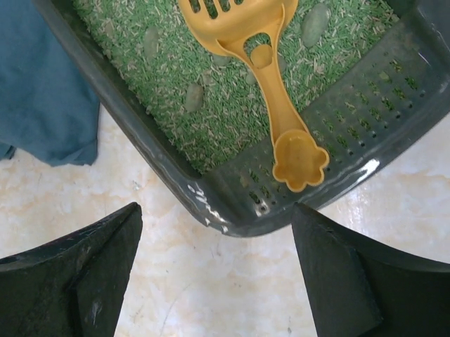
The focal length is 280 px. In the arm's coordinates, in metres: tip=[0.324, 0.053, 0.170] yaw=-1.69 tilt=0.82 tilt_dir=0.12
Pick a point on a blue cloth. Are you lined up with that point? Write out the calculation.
Blue cloth: at (49, 104)
Where the gripper would land if lowered straight down: (243, 187)
Gap right in the picture ~ -0.234 m
Gap up in the picture ~ 0.080 m
Picture right, in the arm's axes = (cos(yaw), sin(yaw)) = (cos(-1.69), sin(-1.69)) = (-0.119, -0.993)
Picture up, in the arm's axes = (-sin(yaw), cos(yaw)) = (0.993, -0.119)
Move = gap right * picture right + gap up * picture up = -0.234 * (-0.119, -0.993) + 0.080 * (0.993, -0.119) = (0.107, 0.223) m
Target = tip + move = (0.324, 0.053) + (0.107, 0.223) = (0.431, 0.276) m
Length of the move = sqrt(0.107**2 + 0.223**2) = 0.247 m
Lined up (within 0.02 m)? 0.247 >= 0.02, so no
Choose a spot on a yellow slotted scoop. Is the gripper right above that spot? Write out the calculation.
Yellow slotted scoop: at (300, 161)
Where the gripper would land if lowered straight down: (243, 187)
Gap right in the picture ~ 0.044 m
Gap up in the picture ~ 0.023 m
Picture right, in the arm's axes = (cos(yaw), sin(yaw)) = (cos(-1.69), sin(-1.69)) = (-0.119, -0.993)
Picture up, in the arm's axes = (-sin(yaw), cos(yaw)) = (0.993, -0.119)
Move = gap right * picture right + gap up * picture up = 0.044 * (-0.119, -0.993) + 0.023 * (0.993, -0.119) = (0.018, -0.046) m
Target = tip + move = (0.324, 0.053) + (0.018, -0.046) = (0.342, 0.007) m
Length of the move = sqrt(0.018**2 + (-0.046)**2) = 0.049 m
Lined up (within 0.02 m)? 0.049 >= 0.02, so no
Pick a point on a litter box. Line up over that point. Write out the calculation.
Litter box: at (396, 89)
Where the gripper would land if lowered straight down: (243, 187)
Gap right in the picture ~ 0.109 m
Gap up in the picture ~ 0.075 m
Picture right, in the arm's axes = (cos(yaw), sin(yaw)) = (cos(-1.69), sin(-1.69)) = (-0.119, -0.993)
Picture up, in the arm's axes = (-sin(yaw), cos(yaw)) = (0.993, -0.119)
Move = gap right * picture right + gap up * picture up = 0.109 * (-0.119, -0.993) + 0.075 * (0.993, -0.119) = (0.062, -0.117) m
Target = tip + move = (0.324, 0.053) + (0.062, -0.117) = (0.386, -0.064) m
Length of the move = sqrt(0.062**2 + (-0.117)**2) = 0.132 m
Lined up already (within 0.02 m)? 0.132 >= 0.02, so no
